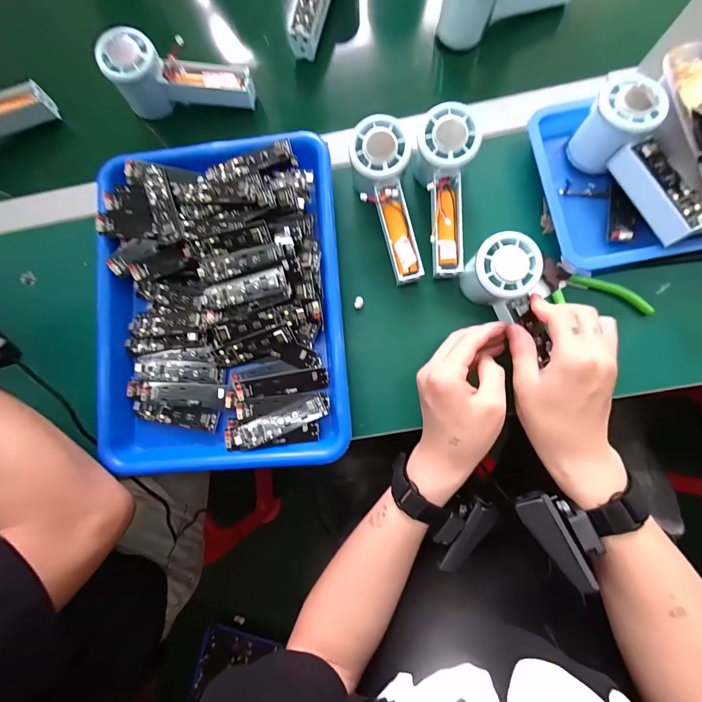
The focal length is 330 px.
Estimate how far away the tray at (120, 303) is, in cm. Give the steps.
Opposite edges: (221, 140), (221, 470)
True size ≈ 34.3 cm
Size in pixels = 470 - 140 = 330 px
Distance = focal length · true size / size in pixels = 330 · 34.3 / 330 = 34.3 cm
